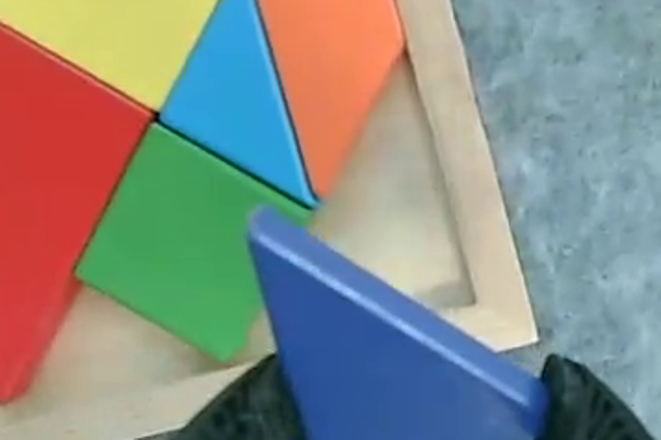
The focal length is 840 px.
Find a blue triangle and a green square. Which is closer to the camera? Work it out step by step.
Blue triangle: at (416, 414), depth ≈ 11.3 cm
Green square: at (169, 255), depth ≈ 16.4 cm
Comparison: 11.3 < 16.4
Closer: blue triangle
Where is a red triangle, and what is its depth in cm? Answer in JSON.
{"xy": [25, 143], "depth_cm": 16.4}
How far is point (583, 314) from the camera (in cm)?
16.6
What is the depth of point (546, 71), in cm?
16.3
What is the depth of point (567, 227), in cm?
16.5
